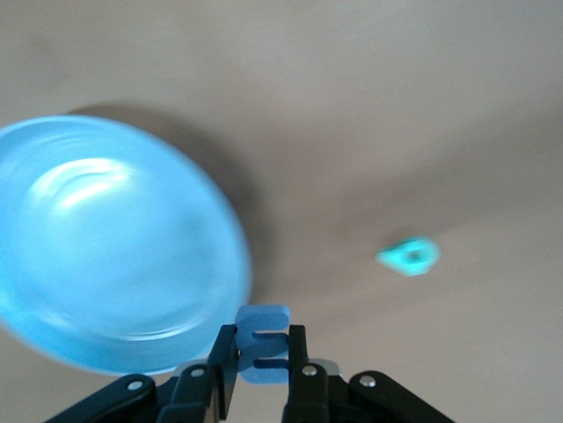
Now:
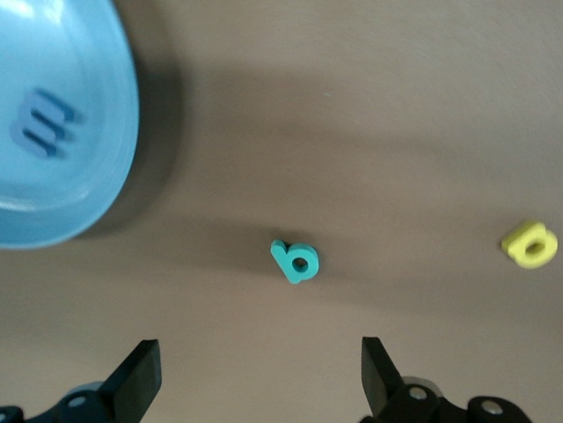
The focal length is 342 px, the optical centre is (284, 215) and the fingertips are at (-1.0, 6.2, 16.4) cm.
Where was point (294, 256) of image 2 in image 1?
[404, 253]
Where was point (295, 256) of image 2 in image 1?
[406, 252]
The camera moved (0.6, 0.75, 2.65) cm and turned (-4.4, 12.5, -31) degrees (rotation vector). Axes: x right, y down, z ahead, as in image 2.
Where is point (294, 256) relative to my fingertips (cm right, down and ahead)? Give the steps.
In image 1: (404, 253)
Lens distortion: small
Without the rotation = (404, 253) rotated by (4.4, -12.5, 31) degrees = (300, 261)
Shift in x = 300 - 294 = 6 px, too small to triangulate
Depth by eye ~ 22.0 cm
Right of the camera = (x - centre x) * depth / focal length = (294 - 284) * 22.0 / 342 = 0.6 cm
Down from the camera = (y - centre y) * depth / focal length = (256 - 215) * 22.0 / 342 = 2.6 cm
Offset = (right, down, depth) - fingertips = (0.6, 2.6, 22.0) - (-1.0, 6.2, 16.4) = (1.6, -3.6, 5.6) cm
Between the fingers? no
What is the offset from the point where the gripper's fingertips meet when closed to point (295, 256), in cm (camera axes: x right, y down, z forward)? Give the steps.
In image 1: (406, 252)
Lens distortion: small
Without the rotation = (406, 252) rotated by (4.4, -12.5, 31) degrees = (302, 261)
Shift in x = 302 - 295 = 7 px, too small to triangulate
Depth by eye ~ 22.0 cm
Right of the camera = (x - centre x) * depth / focal length = (295 - 284) * 22.0 / 342 = 0.7 cm
Down from the camera = (y - centre y) * depth / focal length = (256 - 215) * 22.0 / 342 = 2.6 cm
Offset = (right, down, depth) - fingertips = (0.7, 2.6, 22.0) - (-1.0, 6.2, 16.4) = (1.7, -3.6, 5.6) cm
Between the fingers? no
